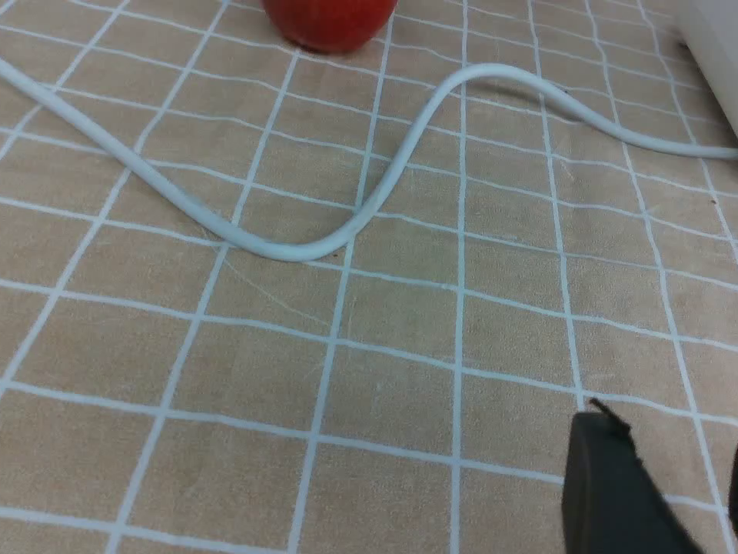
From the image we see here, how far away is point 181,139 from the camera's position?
0.327m

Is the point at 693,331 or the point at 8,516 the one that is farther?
the point at 693,331

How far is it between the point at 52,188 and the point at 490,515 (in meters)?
0.214

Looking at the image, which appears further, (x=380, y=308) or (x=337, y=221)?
(x=337, y=221)

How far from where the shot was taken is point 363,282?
11.25 inches

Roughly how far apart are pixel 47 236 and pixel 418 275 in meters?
0.145

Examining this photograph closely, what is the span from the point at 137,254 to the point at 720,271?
0.270 m

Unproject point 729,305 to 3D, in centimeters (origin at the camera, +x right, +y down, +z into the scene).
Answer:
(17.0, 1.3, 31.9)

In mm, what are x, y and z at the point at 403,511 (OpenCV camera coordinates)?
(11, 75, 221)

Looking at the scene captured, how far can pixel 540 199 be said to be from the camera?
0.349m

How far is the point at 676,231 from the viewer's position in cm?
35.2

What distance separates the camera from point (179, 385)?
0.238 m

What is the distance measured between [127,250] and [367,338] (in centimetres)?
9.9

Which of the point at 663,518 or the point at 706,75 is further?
the point at 706,75

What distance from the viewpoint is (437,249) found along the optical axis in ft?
1.010

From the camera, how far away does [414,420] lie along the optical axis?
0.244 metres

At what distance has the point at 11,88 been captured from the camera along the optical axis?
0.330 m

